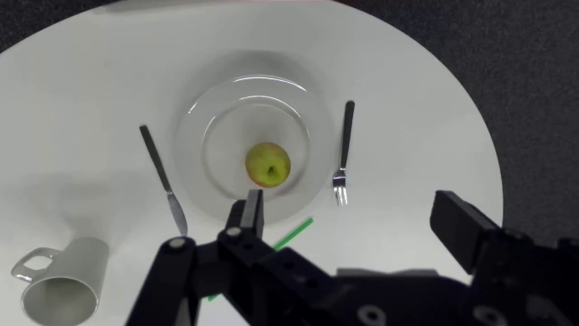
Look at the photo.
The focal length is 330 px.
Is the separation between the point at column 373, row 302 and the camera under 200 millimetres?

yes

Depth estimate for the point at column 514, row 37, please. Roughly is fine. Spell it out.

one thousand three hundred fifty-three millimetres

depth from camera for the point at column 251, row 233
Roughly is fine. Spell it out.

one hundred nineteen millimetres

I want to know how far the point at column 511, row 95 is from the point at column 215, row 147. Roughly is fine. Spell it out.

one thousand four hundred sixty-five millimetres

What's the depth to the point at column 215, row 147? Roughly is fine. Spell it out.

four hundred ninety-nine millimetres

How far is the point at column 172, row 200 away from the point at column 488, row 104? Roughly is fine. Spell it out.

one thousand four hundred twenty-eight millimetres

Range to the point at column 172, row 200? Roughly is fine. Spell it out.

five hundred seventeen millimetres

